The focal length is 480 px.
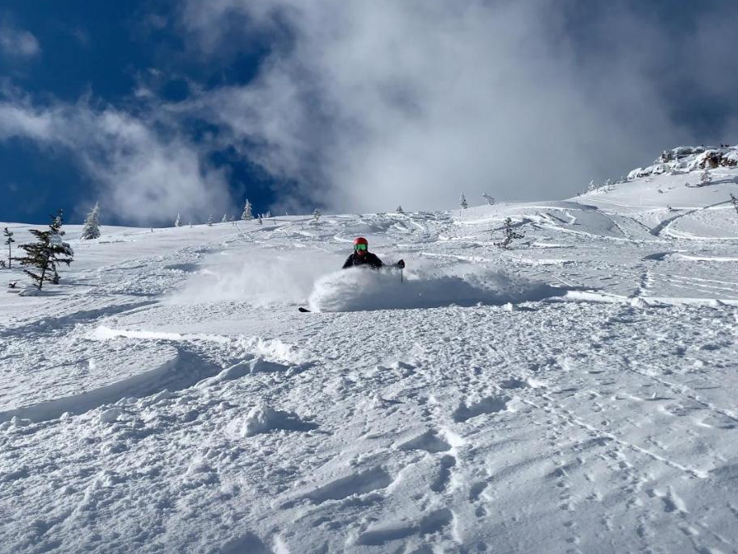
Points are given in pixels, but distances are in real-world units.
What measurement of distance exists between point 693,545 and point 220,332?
25.0ft

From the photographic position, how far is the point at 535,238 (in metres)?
41.5

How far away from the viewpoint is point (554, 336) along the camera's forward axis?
772 cm

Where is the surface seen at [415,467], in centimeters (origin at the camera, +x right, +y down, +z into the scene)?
(34, 146, 373)

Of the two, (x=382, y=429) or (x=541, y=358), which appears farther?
(x=541, y=358)

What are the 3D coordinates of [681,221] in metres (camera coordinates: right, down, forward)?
(27.65, -4.95, 46.10)

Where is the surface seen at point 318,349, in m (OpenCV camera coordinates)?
(-0.79, 1.11, 7.32)

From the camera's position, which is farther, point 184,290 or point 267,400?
point 184,290

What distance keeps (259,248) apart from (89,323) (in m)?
28.4

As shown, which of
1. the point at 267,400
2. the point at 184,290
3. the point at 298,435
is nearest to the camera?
the point at 298,435

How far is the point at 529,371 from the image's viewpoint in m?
5.90

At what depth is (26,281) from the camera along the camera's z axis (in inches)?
968

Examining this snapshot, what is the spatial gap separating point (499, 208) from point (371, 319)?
200 feet

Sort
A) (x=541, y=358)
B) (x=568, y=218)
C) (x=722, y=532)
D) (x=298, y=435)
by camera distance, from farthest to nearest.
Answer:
(x=568, y=218) → (x=541, y=358) → (x=298, y=435) → (x=722, y=532)

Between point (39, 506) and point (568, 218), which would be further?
point (568, 218)

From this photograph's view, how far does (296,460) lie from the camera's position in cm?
391

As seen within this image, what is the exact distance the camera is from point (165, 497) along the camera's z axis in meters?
3.36

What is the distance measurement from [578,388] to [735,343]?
3151 mm

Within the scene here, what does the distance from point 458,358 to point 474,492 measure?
3292mm

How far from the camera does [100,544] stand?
9.41 feet

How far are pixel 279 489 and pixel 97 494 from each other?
4.44ft

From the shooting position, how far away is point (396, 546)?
289 centimetres

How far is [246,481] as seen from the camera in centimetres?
361
